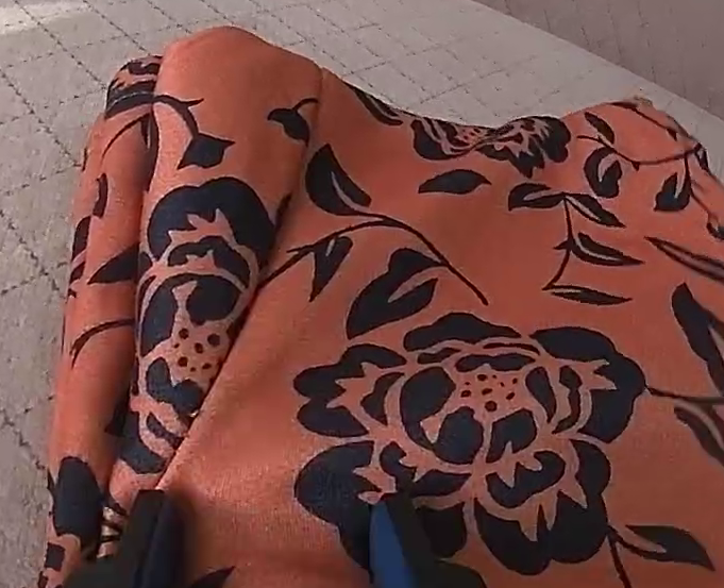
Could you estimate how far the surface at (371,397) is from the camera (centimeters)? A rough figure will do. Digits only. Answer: 14
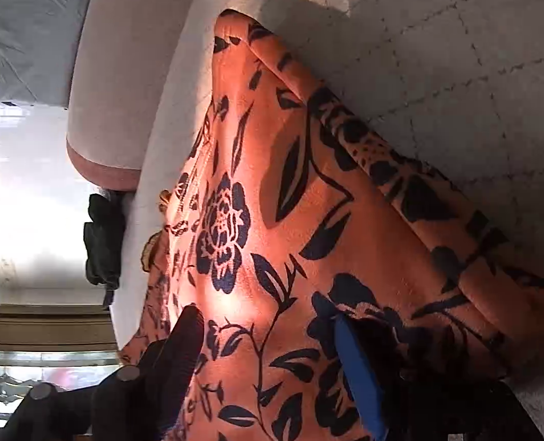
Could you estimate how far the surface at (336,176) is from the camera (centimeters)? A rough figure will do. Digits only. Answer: 11
